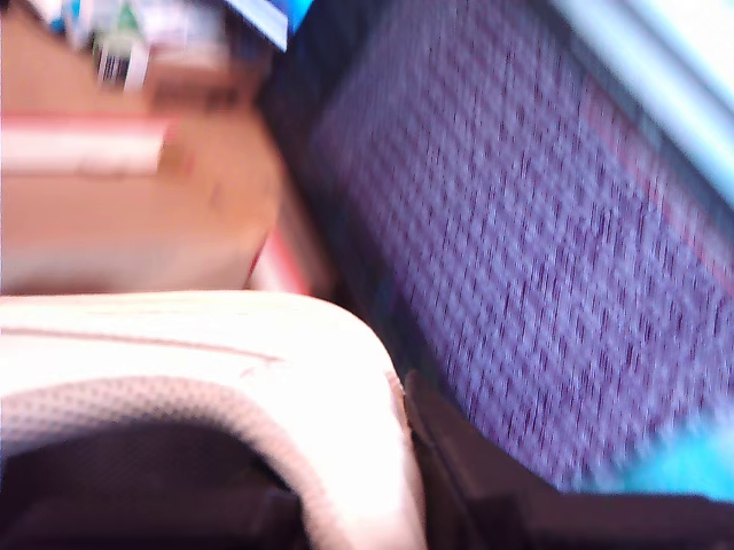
At what distance from the camera does the spot at (486, 147) appear?
0.355 m
At what distance from the camera does the spot at (569, 202) appear?
0.318 m
At what distance from the camera does the spot at (520, 88) appear?
0.335 m
At what distance from the camera does the spot at (598, 466) appear?
0.309 m
At what distance from the camera does the spot at (631, 99) appear?
0.291 m
At what distance from the camera does the spot at (513, 343) appear?
0.347 m
